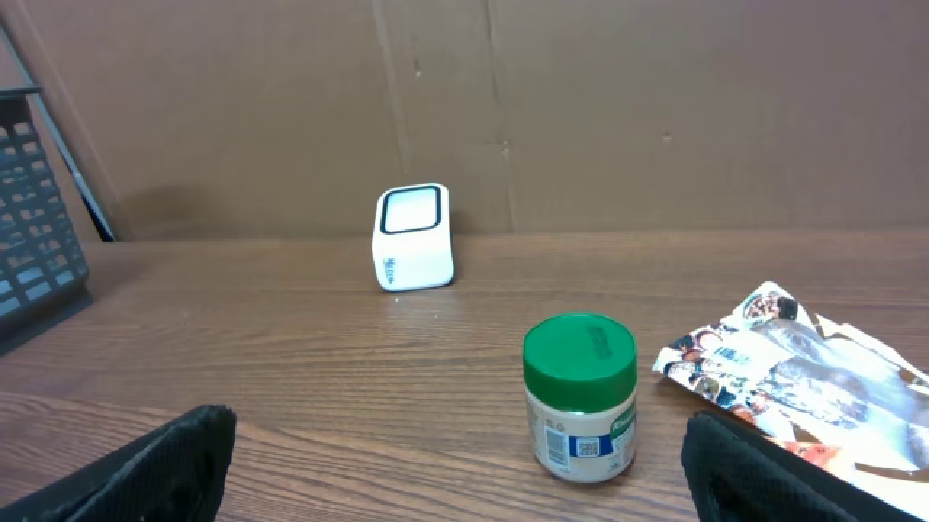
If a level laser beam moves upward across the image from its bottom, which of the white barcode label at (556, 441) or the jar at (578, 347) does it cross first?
The white barcode label
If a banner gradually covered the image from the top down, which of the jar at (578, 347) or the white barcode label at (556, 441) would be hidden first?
The jar
